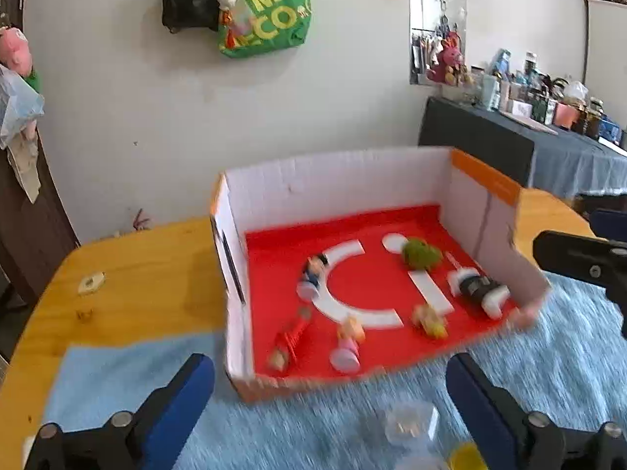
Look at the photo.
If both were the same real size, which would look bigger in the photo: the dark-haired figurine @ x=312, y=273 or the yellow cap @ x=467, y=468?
the yellow cap
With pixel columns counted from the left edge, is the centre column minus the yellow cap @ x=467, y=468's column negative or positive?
negative
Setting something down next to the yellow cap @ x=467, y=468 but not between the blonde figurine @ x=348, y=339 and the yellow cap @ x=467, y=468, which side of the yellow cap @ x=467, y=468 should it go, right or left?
right
